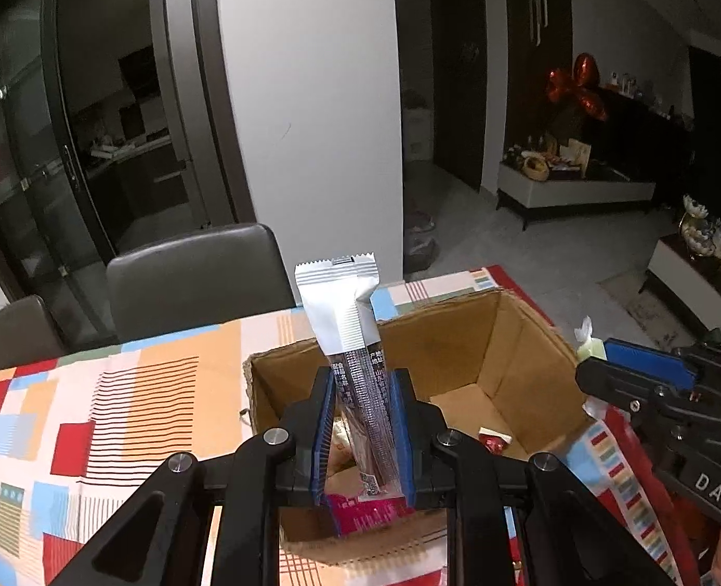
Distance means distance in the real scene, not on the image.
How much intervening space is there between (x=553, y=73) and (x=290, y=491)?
2603mm

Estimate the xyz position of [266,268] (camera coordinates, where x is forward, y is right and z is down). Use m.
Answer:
(0.521, -0.157, -0.041)

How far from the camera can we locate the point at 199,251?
504 millimetres

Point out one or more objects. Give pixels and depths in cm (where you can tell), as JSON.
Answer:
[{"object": "pink packet", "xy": [371, 512]}, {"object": "long silver-and-clear snack packet", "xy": [348, 317]}, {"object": "small red sweet", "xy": [495, 441], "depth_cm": 28.9}, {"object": "patchwork cloth", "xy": [122, 411], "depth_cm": 34.8}, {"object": "open cardboard box", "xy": [475, 328], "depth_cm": 29.2}]

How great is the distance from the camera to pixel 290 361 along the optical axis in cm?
24.1

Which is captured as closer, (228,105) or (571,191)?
(228,105)

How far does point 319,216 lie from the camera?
1248 millimetres

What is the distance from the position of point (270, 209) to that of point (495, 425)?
1104 mm

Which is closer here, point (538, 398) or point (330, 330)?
point (330, 330)

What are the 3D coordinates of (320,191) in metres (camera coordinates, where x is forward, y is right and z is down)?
(1.182, -0.154, -0.392)

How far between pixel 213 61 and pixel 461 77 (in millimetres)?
2303

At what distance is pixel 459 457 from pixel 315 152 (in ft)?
3.825

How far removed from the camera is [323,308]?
0.118 metres

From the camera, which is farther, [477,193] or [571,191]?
[477,193]

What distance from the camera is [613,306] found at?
139.6 cm

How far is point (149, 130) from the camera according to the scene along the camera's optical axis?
256.1cm

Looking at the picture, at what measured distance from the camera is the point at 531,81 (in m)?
1.674

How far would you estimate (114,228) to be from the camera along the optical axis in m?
2.411
